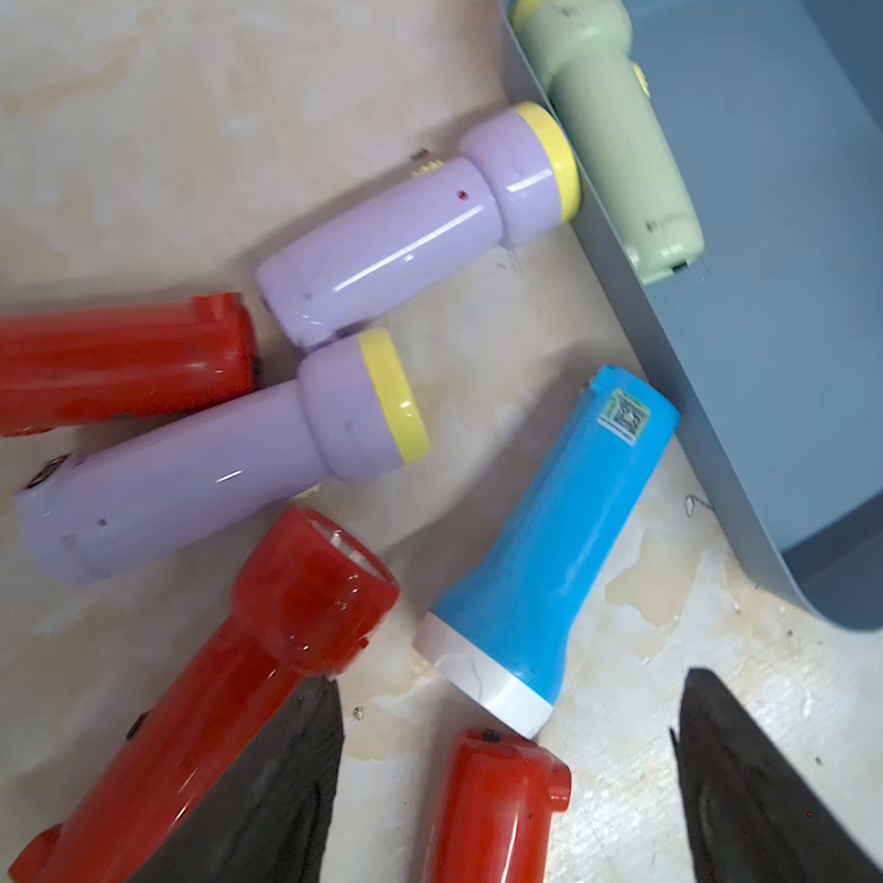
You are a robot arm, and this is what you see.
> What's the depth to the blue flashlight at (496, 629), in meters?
0.166 m.
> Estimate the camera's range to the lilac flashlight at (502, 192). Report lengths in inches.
8.1 in.
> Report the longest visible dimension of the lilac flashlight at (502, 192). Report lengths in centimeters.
11.8 cm.
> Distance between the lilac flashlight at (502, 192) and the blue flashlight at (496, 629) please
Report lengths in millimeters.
137 mm.
